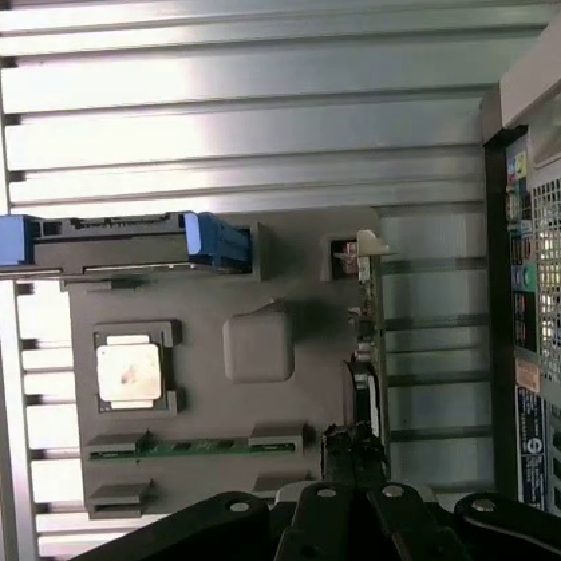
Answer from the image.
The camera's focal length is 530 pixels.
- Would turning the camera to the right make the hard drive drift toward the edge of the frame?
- yes
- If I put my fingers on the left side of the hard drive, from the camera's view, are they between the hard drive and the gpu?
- no
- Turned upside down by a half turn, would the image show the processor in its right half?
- yes
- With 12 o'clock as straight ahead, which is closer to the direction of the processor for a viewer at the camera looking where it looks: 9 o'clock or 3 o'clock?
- 9 o'clock
